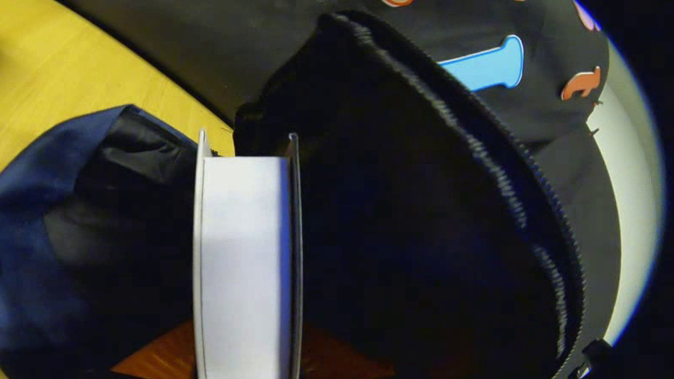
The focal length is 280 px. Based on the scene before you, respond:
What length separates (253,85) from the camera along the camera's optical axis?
1.260 ft

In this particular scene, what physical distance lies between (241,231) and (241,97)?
0.380m

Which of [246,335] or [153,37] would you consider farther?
[153,37]

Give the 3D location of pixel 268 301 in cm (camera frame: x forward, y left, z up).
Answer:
(8.7, 2.2, -4.5)

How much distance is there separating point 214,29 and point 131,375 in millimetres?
387

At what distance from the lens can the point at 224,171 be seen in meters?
0.095

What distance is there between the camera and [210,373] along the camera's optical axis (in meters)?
0.071

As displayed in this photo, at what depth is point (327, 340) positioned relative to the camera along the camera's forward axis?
102 mm

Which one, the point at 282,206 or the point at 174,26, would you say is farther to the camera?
the point at 174,26

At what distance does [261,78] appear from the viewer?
0.373m

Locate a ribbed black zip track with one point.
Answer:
[512, 190]

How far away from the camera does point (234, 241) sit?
0.293 feet

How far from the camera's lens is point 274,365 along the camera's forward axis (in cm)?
8.0

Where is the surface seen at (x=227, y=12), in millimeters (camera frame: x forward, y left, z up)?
(252, 112, 253)

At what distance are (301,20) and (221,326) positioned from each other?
0.370 metres

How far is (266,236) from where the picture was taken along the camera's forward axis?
0.306 ft

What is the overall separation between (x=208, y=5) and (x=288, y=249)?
1.097 ft

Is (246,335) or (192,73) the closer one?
(246,335)

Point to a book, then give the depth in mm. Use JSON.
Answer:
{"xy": [244, 293], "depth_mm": 85}
